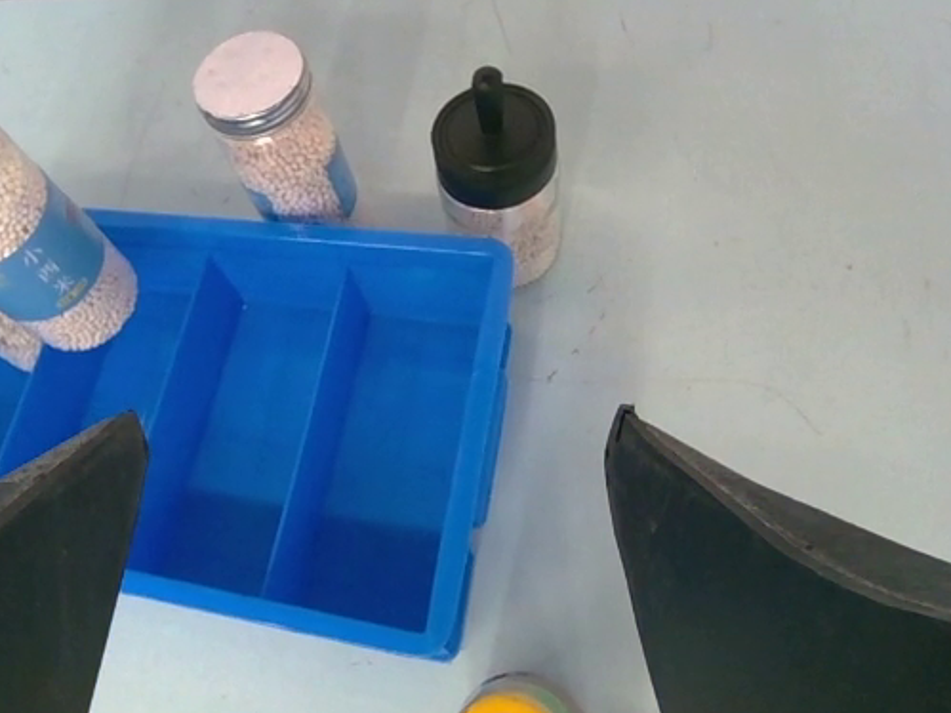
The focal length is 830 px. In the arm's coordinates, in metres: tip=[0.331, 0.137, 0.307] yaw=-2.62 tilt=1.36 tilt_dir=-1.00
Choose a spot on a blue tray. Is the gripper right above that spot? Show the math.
Blue tray: pixel (359, 454)
Spot straight below the gripper: (505, 639)
Gap right in the image ~ -0.074 m
Gap up in the image ~ 0.099 m
Image right, in the arm's axes = (cos(yaw), sin(yaw)) = (cos(-2.62), sin(-2.62)) = (-0.867, -0.498)
Image up, in the arm's axes = (-sin(yaw), cos(yaw)) = (0.498, -0.867)
Move = gap right * image right + gap up * image up = -0.074 * (-0.867, -0.498) + 0.099 * (0.498, -0.867) = (0.113, -0.049) m
Goal = tip + move = (0.331, 0.137) + (0.113, -0.049) = (0.444, 0.088) m
Length of the move = sqrt(0.113**2 + (-0.049)**2) = 0.123 m
Lined up (within 0.02 m)? 0.123 >= 0.02, so no
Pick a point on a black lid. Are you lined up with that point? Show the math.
Black lid: pixel (494, 143)
Spot straight below the gripper: (505, 639)
Gap right in the image ~ 0.018 m
Gap up in the image ~ 0.214 m
Image right, in the arm's axes = (cos(yaw), sin(yaw)) = (cos(-2.62), sin(-2.62)) = (-0.867, -0.498)
Image up, in the arm's axes = (-sin(yaw), cos(yaw)) = (0.498, -0.867)
Move = gap right * image right + gap up * image up = 0.018 * (-0.867, -0.498) + 0.214 * (0.498, -0.867) = (0.091, -0.195) m
Goal = tip + move = (0.331, 0.137) + (0.091, -0.195) = (0.422, -0.058) m
Length of the move = sqrt(0.091**2 + (-0.195)**2) = 0.215 m
Lined up (within 0.02 m)? 0.215 >= 0.02, so no
